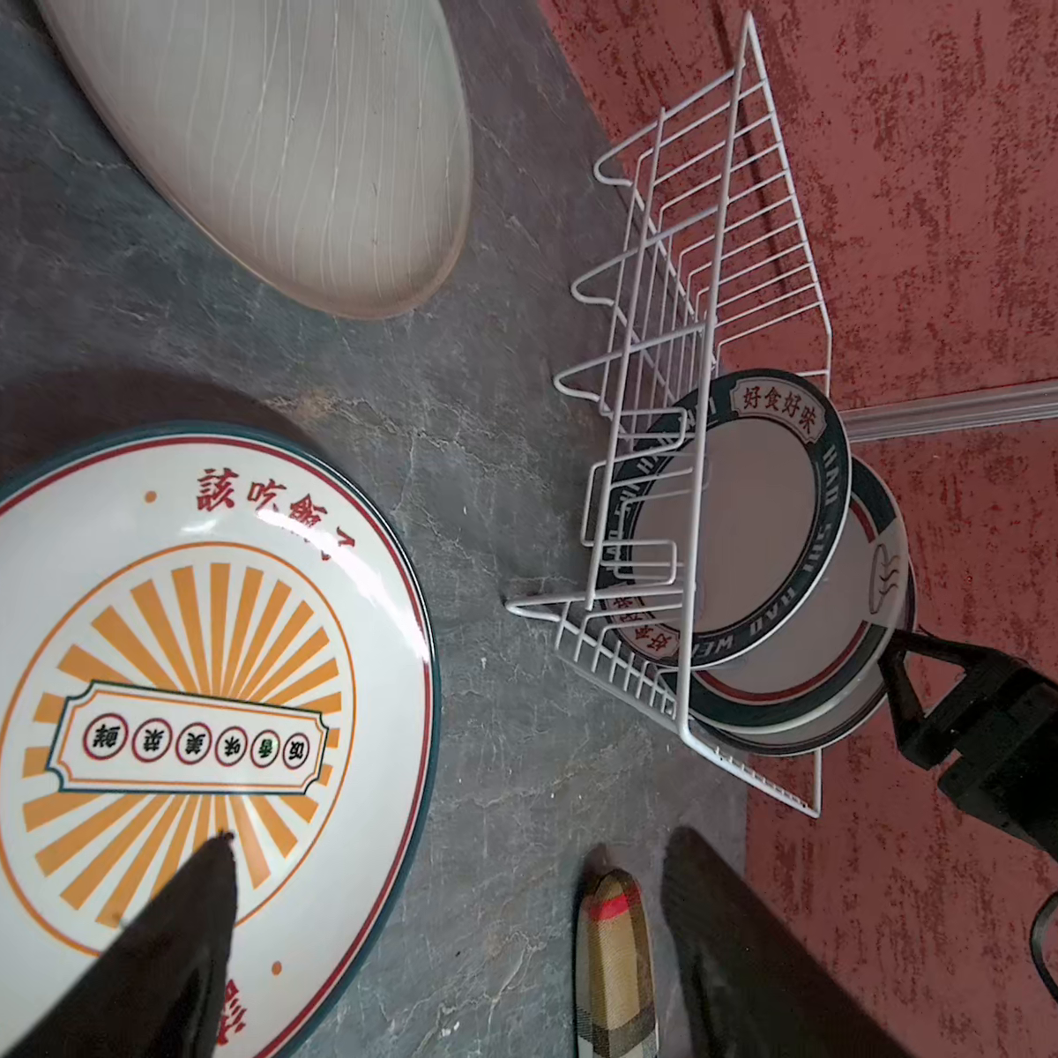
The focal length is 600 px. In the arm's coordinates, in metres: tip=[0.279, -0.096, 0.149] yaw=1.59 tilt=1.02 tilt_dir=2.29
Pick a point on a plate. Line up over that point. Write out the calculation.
Plate: pixel (137, 666)
Spot straight below the gripper: (111, 742)
Gap right in the image: about 0.006 m
Gap up in the image: about 0.020 m
Image right, in the arm's axes = (cos(yaw), sin(yaw)) = (cos(1.59), sin(1.59)) = (-0.019, 1.000)
Image up, in the arm's axes = (-sin(yaw), cos(yaw)) = (-1.000, -0.019)
Move = gap right * image right + gap up * image up = 0.006 * (-0.019, 1.000) + 0.020 * (-1.000, -0.019) = (-0.020, 0.006) m
Goal = tip + move = (0.279, -0.096) + (-0.020, 0.006) = (0.259, -0.090) m
Length of the move = sqrt((-0.020)^2 + 0.006^2) = 0.021 m
Already lined up (within 0.02 m)? 0.021 >= 0.02, so no
